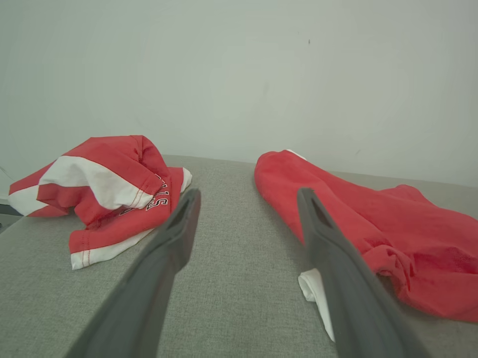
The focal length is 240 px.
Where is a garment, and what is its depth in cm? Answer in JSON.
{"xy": [111, 180], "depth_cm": 27.1}
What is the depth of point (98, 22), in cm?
53.4
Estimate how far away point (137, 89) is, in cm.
59.6
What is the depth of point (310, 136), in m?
0.632
